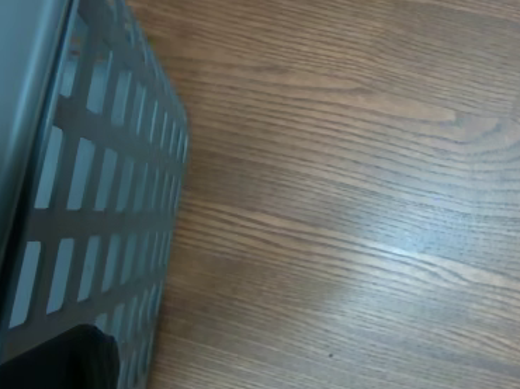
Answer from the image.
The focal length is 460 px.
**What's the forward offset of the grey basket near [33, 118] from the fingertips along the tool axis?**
3.3 centimetres

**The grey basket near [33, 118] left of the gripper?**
yes

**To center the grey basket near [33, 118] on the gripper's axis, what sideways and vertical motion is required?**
left by 6.9 centimetres; up by 4.1 centimetres

